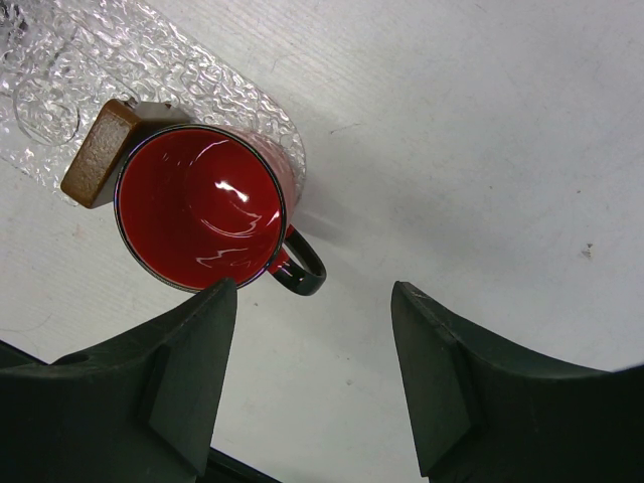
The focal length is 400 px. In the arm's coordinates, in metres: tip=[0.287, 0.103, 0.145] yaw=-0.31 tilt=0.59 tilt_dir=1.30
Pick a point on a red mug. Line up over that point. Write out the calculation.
Red mug: at (204, 193)
Spot straight below the gripper: (321, 212)
Offset right in the image ≈ -0.081 m
Offset up in the image ≈ 0.015 m
Image right, in the arm's axes = (cos(yaw), sin(yaw)) = (cos(-0.31), sin(-0.31)) = (0.952, -0.305)
Image up, in the arm's axes = (-sin(yaw), cos(yaw)) = (0.305, 0.952)
Move = offset right × image right + offset up × image up = -0.081 × (0.952, -0.305) + 0.015 × (0.305, 0.952) = (-0.073, 0.039) m
New position = tip + move = (0.287, 0.103) + (-0.073, 0.039) = (0.214, 0.142) m
Distance to move = √((-0.073)² + 0.039²) = 0.083 m
Lined up to begin with (within 0.02 m)? 0.083 ≥ 0.02, so no
